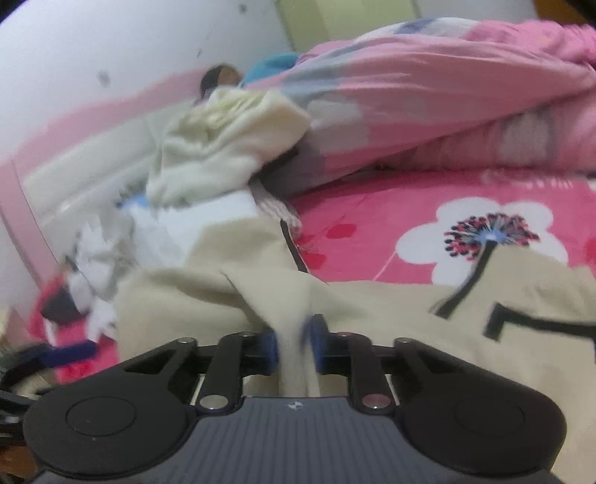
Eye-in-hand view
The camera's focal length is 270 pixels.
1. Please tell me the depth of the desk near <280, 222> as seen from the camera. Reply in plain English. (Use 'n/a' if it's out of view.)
n/a
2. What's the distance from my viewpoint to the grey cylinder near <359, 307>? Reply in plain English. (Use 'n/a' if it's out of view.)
n/a
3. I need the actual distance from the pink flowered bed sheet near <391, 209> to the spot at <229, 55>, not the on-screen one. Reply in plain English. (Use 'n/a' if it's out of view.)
Straight line: 146.1 cm.
